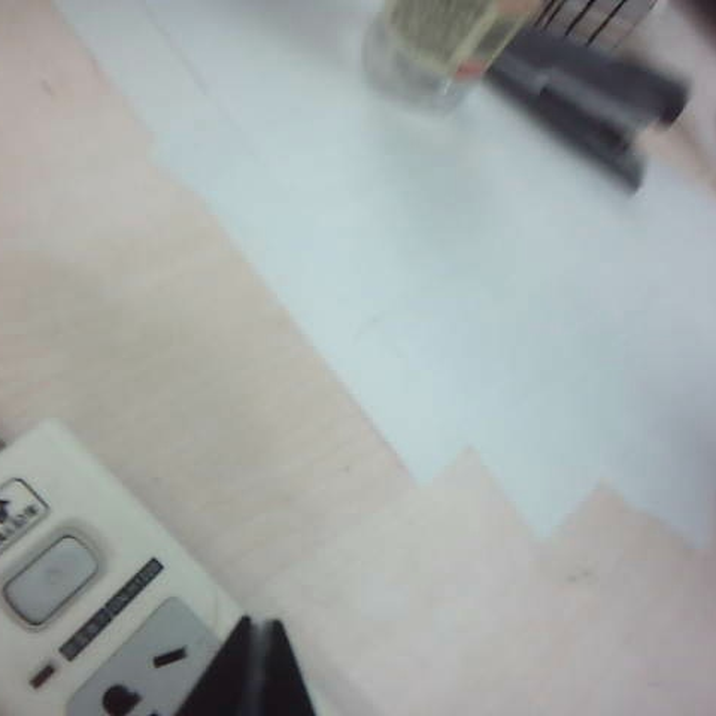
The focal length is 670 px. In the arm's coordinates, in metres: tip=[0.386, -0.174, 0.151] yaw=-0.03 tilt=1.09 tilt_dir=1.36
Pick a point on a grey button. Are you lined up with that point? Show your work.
Grey button: at (36, 592)
Where the gripper would land, going straight down: (169, 689)
Gap right in the picture ≈ -0.034 m
Gap up in the picture ≈ 0.018 m
Picture right, in the arm's axes = (cos(yaw), sin(yaw)) = (cos(-0.03), sin(-0.03)) = (1.000, -0.030)
Picture up, in the arm's axes = (-sin(yaw), cos(yaw)) = (0.030, 1.000)
Move = gap right × picture right + gap up × picture up = -0.034 × (1.000, -0.030) + 0.018 × (0.030, 1.000) = (-0.033, 0.019) m
Goal = tip + move = (0.386, -0.174) + (-0.033, 0.019) = (0.353, -0.155) m
Length of the move = √((-0.033)² + 0.019²) = 0.038 m
Lined up (within 0.02 m)? 0.038 ≥ 0.02, so no
